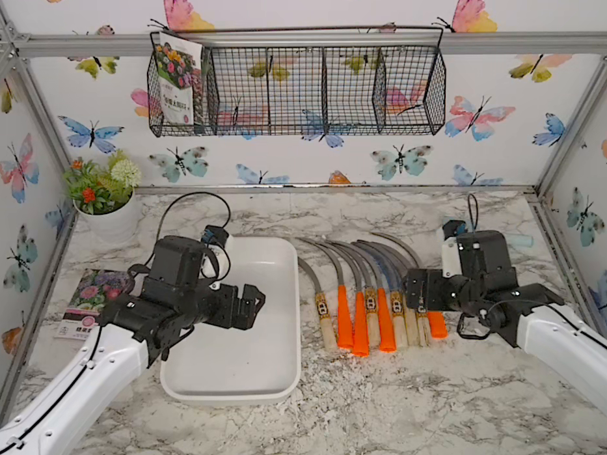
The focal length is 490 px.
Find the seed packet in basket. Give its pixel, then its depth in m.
(179, 62), 0.889 m
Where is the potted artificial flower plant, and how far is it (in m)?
(104, 195), 1.026 m
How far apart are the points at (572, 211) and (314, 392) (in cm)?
76.1
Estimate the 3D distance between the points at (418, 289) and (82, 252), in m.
0.749
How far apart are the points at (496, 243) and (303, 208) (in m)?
0.586
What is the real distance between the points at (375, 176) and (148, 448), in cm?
81.1
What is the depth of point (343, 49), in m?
0.948
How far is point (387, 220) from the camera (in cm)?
117.0
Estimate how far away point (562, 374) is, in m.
0.553
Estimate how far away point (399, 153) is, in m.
1.213
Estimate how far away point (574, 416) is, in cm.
87.8
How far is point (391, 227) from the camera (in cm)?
115.9
